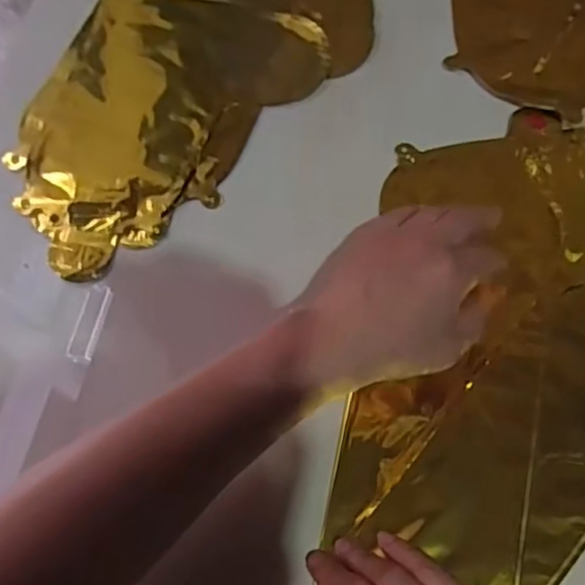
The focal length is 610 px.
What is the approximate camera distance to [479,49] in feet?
1.76

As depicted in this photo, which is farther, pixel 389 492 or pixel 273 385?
pixel 389 492

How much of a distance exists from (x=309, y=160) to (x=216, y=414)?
0.815 ft

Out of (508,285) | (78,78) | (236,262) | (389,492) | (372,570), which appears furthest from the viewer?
(78,78)

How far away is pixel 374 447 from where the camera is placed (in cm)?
36.8

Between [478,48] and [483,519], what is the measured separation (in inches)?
15.47

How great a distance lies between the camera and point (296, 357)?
31.3cm

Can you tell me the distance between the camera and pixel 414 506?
1.131ft

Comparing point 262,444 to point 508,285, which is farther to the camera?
point 508,285

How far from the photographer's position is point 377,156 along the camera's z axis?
485 mm

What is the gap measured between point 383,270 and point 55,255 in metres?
0.25

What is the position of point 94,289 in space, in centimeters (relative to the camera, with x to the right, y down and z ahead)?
(-13.2, 0.3, 46.0)

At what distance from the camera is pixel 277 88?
53.0 cm

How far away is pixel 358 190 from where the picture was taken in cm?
47.2

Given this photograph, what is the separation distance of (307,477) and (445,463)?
0.282 feet

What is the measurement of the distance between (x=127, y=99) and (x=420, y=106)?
0.23 m

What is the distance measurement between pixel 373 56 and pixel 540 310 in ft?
0.86

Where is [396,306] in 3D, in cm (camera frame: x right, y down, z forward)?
(5.8, 0.9, 33.2)

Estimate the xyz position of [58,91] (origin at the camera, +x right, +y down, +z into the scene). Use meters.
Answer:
(-0.173, -0.147, 0.552)

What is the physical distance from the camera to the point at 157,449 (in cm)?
29.0

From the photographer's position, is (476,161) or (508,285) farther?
(476,161)

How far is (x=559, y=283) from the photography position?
0.41 meters

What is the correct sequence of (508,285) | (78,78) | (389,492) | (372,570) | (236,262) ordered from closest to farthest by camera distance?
1. (372,570)
2. (389,492)
3. (508,285)
4. (236,262)
5. (78,78)
